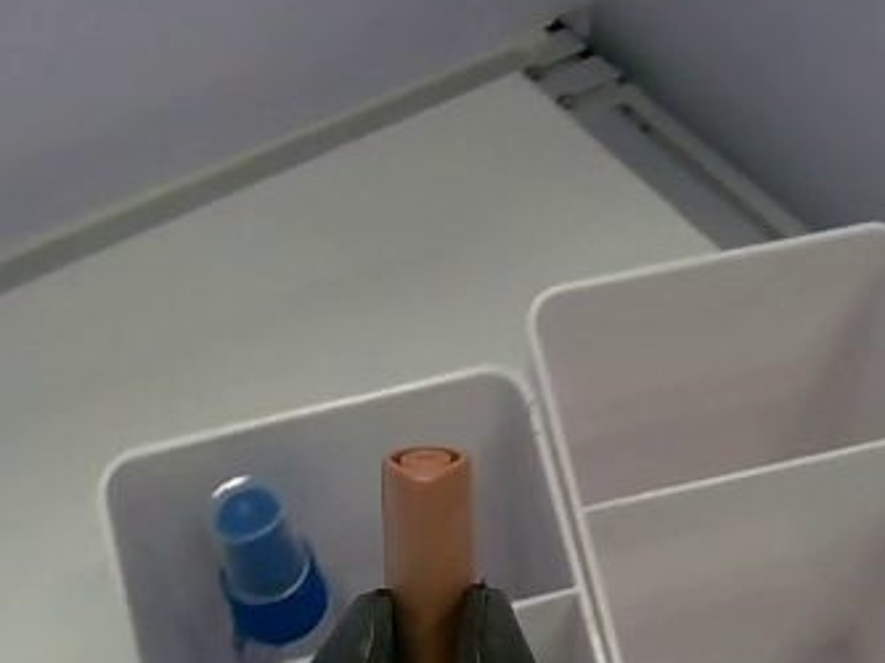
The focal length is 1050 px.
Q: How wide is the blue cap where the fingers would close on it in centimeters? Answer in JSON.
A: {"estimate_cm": 1.9}
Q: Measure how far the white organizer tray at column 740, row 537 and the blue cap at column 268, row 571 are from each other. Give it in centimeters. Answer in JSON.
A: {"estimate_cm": 11.3}
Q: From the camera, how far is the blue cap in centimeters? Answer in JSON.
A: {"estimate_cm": 22.3}
